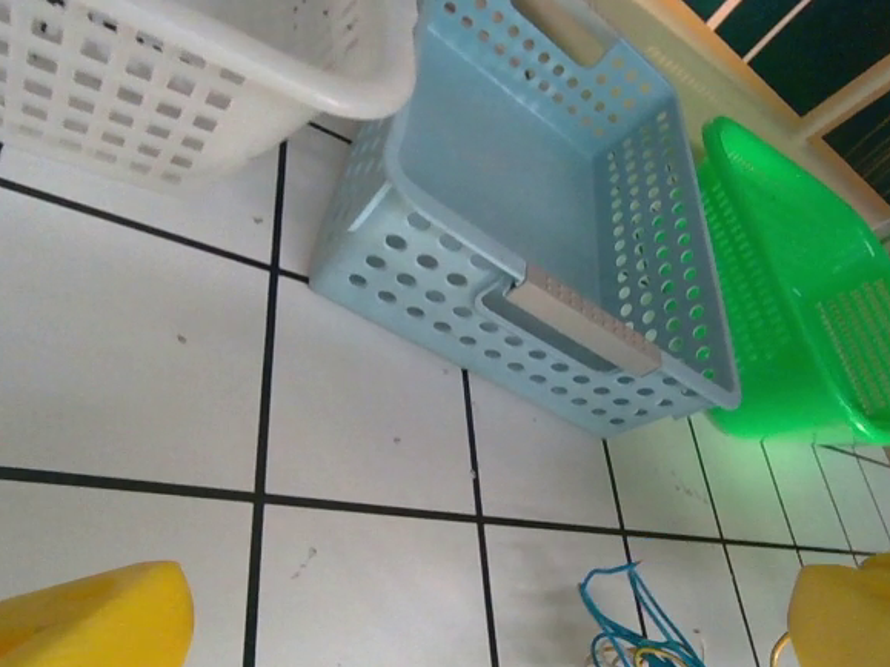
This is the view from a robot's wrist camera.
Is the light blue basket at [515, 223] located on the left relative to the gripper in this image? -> No.
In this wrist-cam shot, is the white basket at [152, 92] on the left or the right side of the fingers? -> left
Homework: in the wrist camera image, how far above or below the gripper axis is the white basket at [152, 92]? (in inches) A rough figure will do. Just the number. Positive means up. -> 3
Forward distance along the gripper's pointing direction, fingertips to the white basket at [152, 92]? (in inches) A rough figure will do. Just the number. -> 5
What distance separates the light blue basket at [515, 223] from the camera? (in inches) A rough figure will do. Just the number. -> 15
